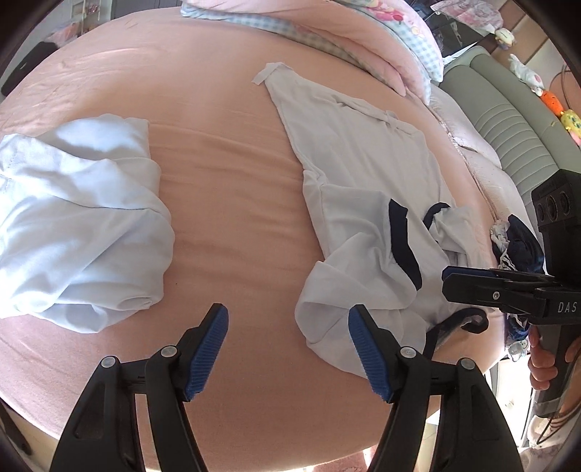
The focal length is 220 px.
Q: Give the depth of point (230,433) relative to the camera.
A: 109 millimeters
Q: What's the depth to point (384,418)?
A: 143 millimeters
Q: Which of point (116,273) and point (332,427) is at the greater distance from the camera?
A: point (332,427)
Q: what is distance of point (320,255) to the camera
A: 189 millimeters
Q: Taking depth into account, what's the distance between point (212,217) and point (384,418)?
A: 232 millimeters
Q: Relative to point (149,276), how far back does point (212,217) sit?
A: 59 millimeters
